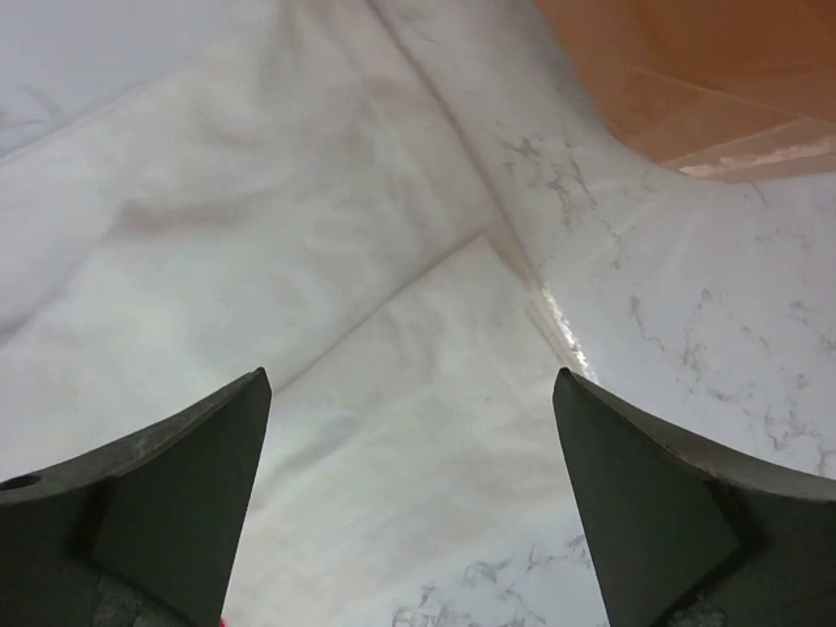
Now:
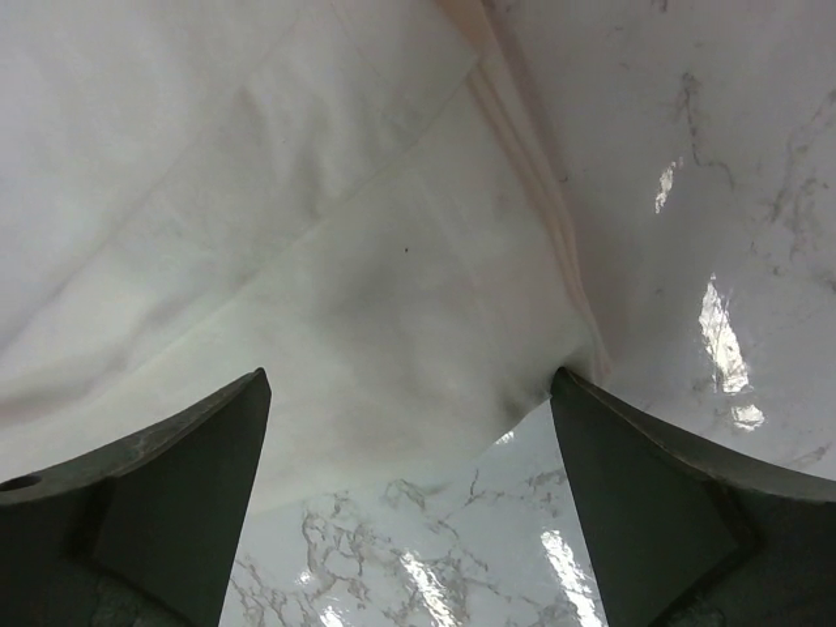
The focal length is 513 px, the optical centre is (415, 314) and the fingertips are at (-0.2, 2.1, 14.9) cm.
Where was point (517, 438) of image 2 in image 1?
[560, 512]
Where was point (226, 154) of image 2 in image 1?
[370, 347]
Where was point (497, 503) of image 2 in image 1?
[548, 566]
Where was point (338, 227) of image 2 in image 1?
[444, 389]
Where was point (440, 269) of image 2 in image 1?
[510, 409]
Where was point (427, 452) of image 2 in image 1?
[498, 534]
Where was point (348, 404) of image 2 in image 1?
[443, 509]
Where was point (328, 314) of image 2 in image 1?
[431, 445]
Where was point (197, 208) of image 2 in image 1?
[346, 383]
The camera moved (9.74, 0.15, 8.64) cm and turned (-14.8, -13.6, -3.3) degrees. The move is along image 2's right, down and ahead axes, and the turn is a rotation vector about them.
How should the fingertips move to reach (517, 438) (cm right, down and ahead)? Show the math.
Same point in image 1: (560, 512)
Lens distortion: small
Corrected for the turn = (560, 512) rotated by (14.8, 13.6, 3.3) degrees = (680, 393)
Parallax in x = 680 − 517 = 163 px
Pixels from centre = 680 − 415 = 265 px
Depth = (focal length × move right − pixels from centre × move ahead) ÷ parallax = (513 × 9.74 − 265 × 8.64) ÷ 163 = (4996.62 − 2289.6) ÷ 163 = 2707.02 ÷ 163 = 16.6 cm
Right of the camera = (x − centre x) × depth ÷ focal length = (517 − 415) × 16.6 ÷ 513 = 3.3 cm
Down from the camera = (y − centre y) × depth ÷ focal length = (438 − 314) × 16.6 ÷ 513 = 4.0 cm
Offset = (right, down, depth) − fingertips = (3.3, 4.0, 16.6) − (-0.2, 2.1, 14.9) = (3.5, 1.9, 1.7) cm
Between the fingers? no
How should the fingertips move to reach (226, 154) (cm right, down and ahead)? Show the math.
Same point in image 1: (370, 347)
Lens distortion: small
Corrected for the turn = (370, 347) rotated by (14.8, 13.6, 3.3) degrees = (495, 213)
Parallax in x = 495 − 226 = 269 px
Pixels from centre = 495 − 415 = 80 px
Depth = (focal length × move right − pixels from centre × move ahead) ÷ parallax = (513 × 9.74 − 80 × 8.64) ÷ 269 = (4996.62 − 691.2) ÷ 269 = 4305.42 ÷ 269 = 16.0 cm
Right of the camera = (x − centre x) × depth ÷ focal length = (226 − 415) × 16.0 ÷ 513 = -5.9 cm
Down from the camera = (y − centre y) × depth ÷ focal length = (154 − 314) × 16.0 ÷ 513 = -5.0 cm
Offset = (right, down, depth) − fingertips = (-5.9, -5.0, 16.0) − (-0.2, 2.1, 14.9) = (-5.7, -7.1, 1.1) cm
Between the fingers? no
